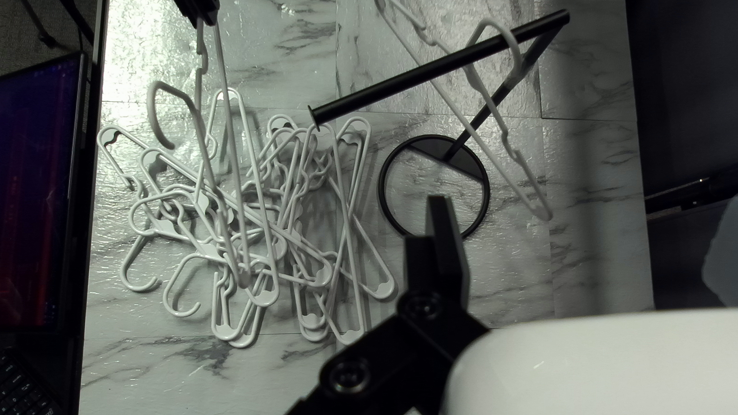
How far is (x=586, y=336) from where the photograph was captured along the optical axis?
0.240 feet

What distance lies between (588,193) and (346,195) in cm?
36.0

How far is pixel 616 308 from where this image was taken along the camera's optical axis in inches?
26.69

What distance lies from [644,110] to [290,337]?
748mm

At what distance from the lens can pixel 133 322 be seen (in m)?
0.603

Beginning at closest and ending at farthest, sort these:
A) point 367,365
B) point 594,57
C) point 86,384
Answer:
point 367,365
point 86,384
point 594,57

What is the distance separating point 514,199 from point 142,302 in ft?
1.710

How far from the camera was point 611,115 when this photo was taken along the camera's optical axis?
732mm

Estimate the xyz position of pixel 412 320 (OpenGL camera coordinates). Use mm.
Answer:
(9, -23, -98)

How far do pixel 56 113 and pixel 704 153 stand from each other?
3.105 ft

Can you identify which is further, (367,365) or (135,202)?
(135,202)

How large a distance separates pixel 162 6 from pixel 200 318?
43.2cm

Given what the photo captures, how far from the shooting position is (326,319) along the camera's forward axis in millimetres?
626

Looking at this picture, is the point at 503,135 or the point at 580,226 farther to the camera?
the point at 580,226

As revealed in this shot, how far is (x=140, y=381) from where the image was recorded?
1.945 feet

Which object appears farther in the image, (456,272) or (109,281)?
(109,281)

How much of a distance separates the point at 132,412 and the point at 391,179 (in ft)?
1.446

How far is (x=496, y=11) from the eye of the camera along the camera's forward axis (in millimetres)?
743

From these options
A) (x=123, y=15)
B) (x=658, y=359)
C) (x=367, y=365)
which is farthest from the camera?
(x=123, y=15)

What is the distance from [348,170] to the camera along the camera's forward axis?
0.670 metres

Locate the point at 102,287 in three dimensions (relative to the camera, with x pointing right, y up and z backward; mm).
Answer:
(-332, -100, -606)

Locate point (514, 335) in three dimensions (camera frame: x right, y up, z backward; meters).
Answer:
(0.023, -0.020, -0.075)

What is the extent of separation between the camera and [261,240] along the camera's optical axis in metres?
0.638
